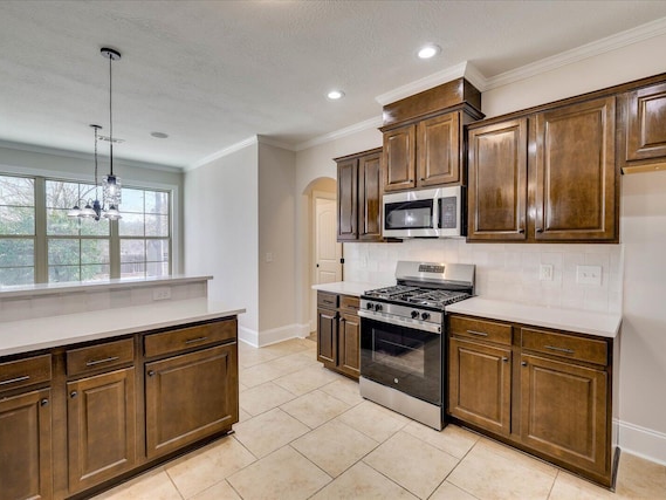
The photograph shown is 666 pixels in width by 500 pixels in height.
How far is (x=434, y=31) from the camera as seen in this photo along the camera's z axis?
2152 mm

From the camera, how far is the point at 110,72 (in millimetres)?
2704

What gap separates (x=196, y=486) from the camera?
6.25 feet

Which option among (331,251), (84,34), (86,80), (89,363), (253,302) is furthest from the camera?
(331,251)

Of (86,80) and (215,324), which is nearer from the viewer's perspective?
(215,324)

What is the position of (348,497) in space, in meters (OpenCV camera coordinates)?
(0.09, 1.37, 1.83)

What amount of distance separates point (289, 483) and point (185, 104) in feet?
11.3

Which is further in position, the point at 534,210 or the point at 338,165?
the point at 338,165

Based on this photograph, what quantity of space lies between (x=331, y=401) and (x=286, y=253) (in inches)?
90.3

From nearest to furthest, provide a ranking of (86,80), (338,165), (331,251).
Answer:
(86,80)
(338,165)
(331,251)

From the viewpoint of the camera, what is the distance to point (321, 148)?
4.44 m

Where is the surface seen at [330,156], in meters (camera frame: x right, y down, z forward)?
(-0.03, -1.22, 4.31)

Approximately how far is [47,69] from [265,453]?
3.39 m

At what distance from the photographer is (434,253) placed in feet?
10.5

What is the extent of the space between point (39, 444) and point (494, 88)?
3.82 m

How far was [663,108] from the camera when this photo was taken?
185 cm

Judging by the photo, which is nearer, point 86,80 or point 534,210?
point 534,210

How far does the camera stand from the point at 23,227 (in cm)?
484

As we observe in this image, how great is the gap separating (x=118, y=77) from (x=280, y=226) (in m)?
2.40

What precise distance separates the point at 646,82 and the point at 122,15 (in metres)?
3.12

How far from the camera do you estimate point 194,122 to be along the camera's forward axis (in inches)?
153

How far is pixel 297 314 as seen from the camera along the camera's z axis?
483 cm

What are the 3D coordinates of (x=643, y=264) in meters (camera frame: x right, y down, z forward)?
(2.04, 0.09, 2.15)
